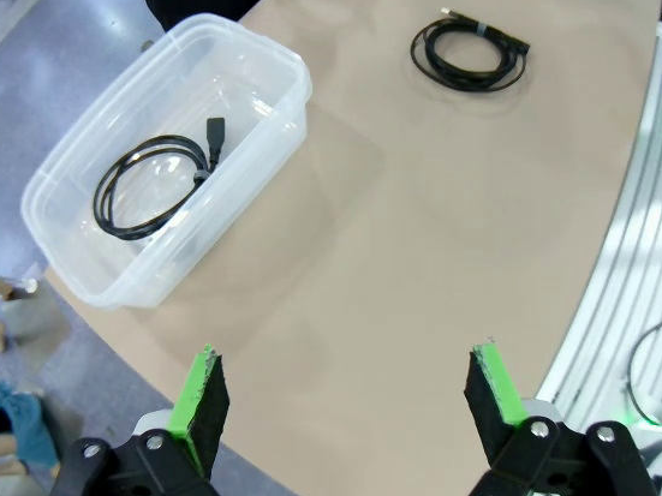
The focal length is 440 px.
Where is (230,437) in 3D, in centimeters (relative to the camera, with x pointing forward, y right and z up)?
(42.4, -10.8, -20.0)

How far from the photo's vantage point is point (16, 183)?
1722 mm

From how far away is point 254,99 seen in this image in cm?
54.3

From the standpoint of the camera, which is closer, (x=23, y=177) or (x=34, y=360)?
(x=34, y=360)

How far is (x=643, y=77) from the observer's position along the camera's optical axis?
504 mm

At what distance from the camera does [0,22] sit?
7.521ft

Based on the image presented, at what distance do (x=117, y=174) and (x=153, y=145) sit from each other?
6.0cm

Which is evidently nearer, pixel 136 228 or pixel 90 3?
pixel 136 228

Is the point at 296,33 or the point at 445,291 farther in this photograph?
the point at 296,33

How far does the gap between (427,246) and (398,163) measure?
0.349ft

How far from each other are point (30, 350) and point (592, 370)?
73.39 inches

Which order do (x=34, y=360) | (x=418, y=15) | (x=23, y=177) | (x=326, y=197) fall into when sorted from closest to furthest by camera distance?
(x=326, y=197), (x=418, y=15), (x=34, y=360), (x=23, y=177)

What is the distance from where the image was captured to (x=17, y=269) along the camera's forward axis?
1.57 m

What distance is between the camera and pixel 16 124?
1.86 m

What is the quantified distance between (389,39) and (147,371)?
21.12 inches

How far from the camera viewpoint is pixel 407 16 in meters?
0.57

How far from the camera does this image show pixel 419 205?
479 mm

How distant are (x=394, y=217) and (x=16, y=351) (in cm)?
176.4

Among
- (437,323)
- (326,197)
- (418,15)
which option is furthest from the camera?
(418,15)

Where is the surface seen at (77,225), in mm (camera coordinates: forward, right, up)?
(496, -327, 29)

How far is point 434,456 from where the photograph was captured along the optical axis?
394 mm

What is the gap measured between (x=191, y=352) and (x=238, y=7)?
2.484ft

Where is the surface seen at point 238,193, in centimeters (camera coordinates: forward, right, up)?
(45.9, -10.0, 5.8)
